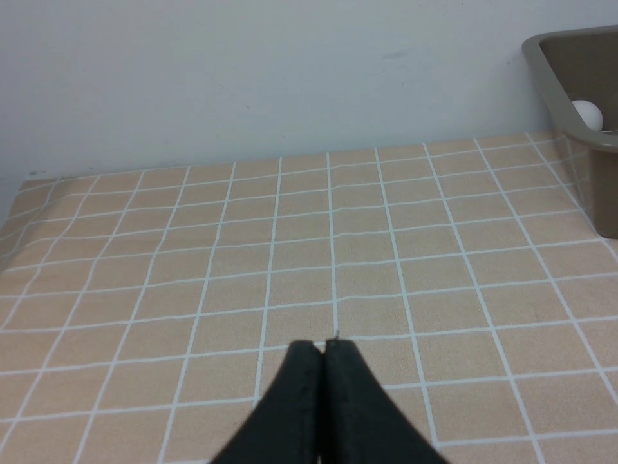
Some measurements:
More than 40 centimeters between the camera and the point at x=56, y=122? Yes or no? yes
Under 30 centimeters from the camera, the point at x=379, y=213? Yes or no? no
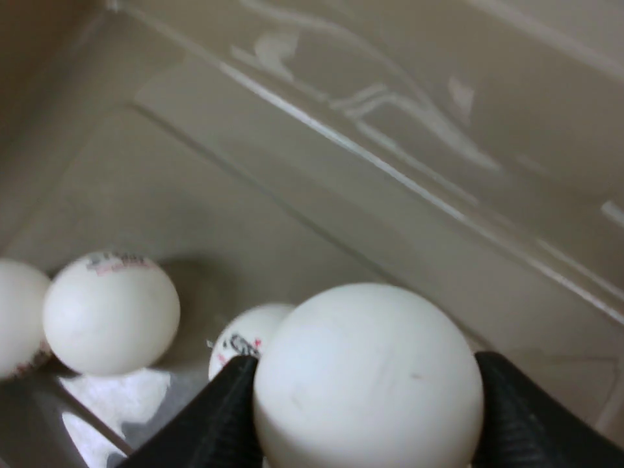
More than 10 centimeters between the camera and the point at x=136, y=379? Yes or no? yes
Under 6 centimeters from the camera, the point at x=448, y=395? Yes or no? no
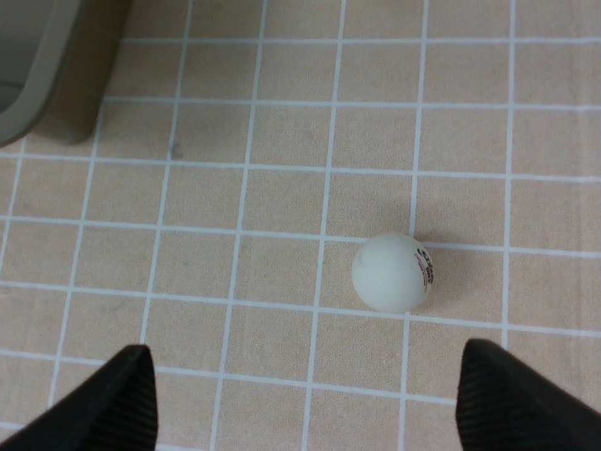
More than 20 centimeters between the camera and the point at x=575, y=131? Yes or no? yes
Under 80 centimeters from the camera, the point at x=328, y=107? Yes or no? yes
